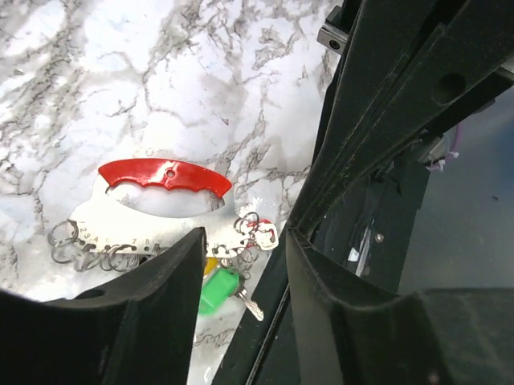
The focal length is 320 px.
Would the fingertips overshoot the green tag @ [223, 281] if the gripper advanced 6 centimetres? Answer: yes
Which 3D move takes the key @ [239, 292] to the green tag @ [223, 281], stated as camera left/right, up/down and forward/back distances? (Unit: centimetres) Use signs: + is left and up and forward. Answer: 1.4, 1.3, -1.0
